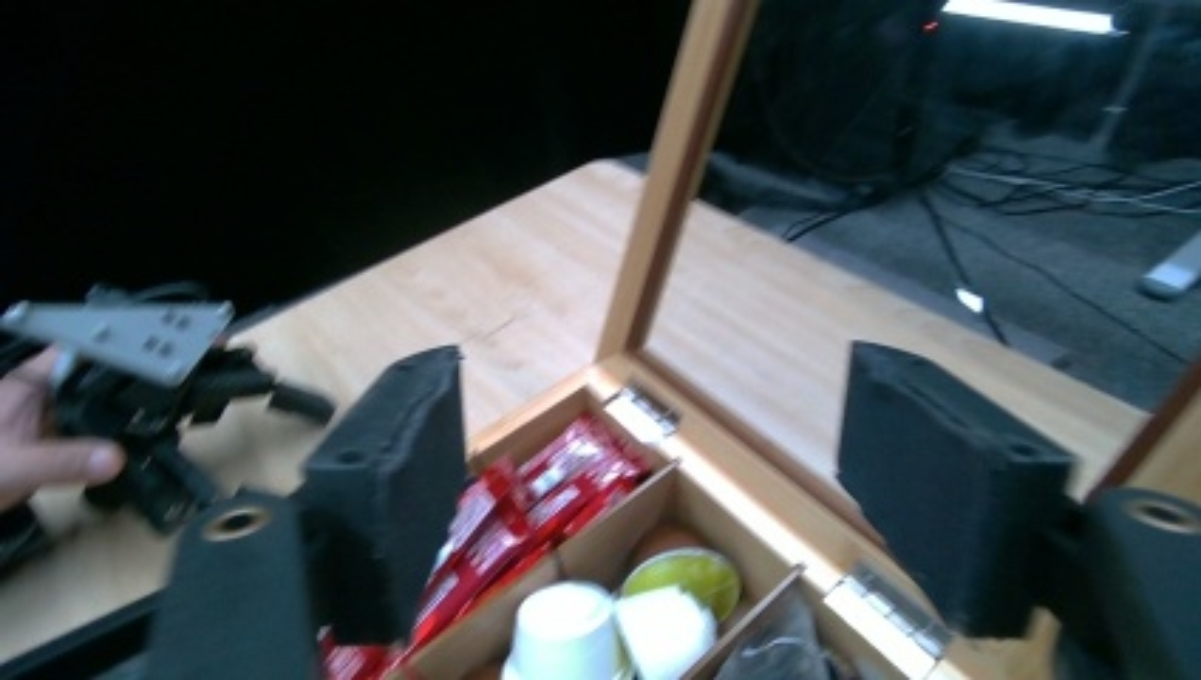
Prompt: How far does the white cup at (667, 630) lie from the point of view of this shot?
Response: 0.239 m.

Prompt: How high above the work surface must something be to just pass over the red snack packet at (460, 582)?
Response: 0.080 m.

